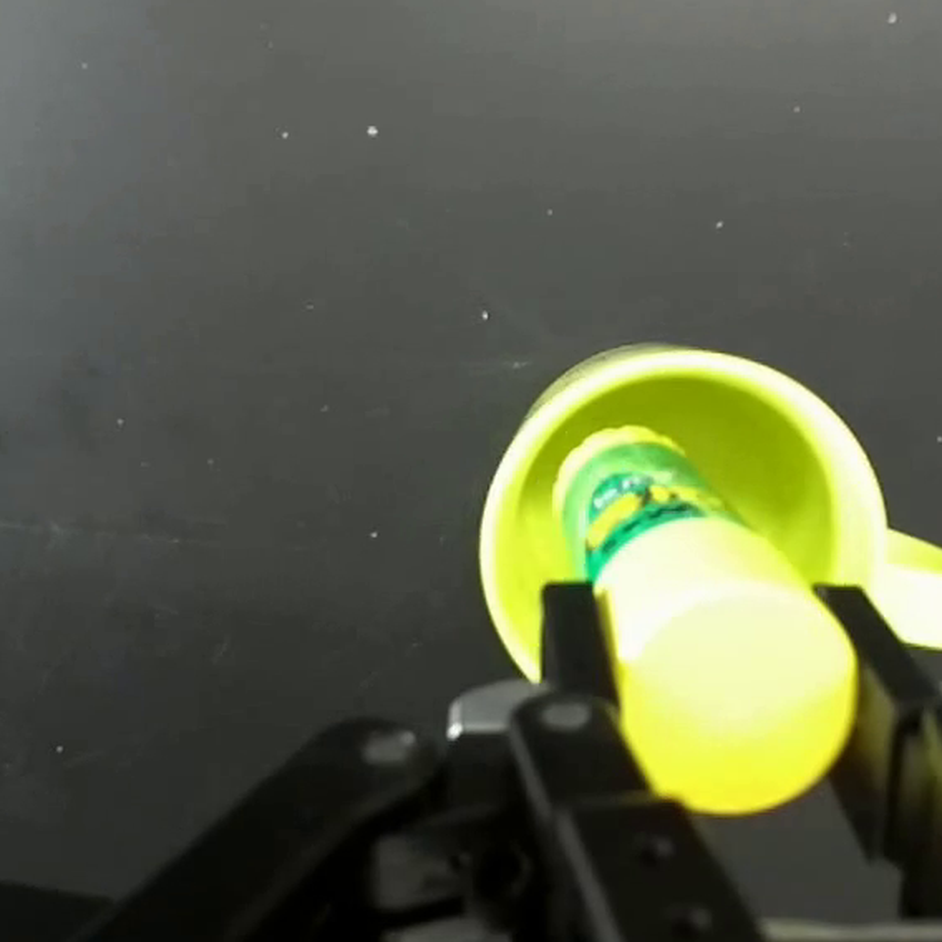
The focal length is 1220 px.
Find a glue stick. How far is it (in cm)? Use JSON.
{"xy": [732, 654], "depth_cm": 14.6}
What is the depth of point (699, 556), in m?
0.16
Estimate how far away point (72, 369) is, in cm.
35.4
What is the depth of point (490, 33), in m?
0.33
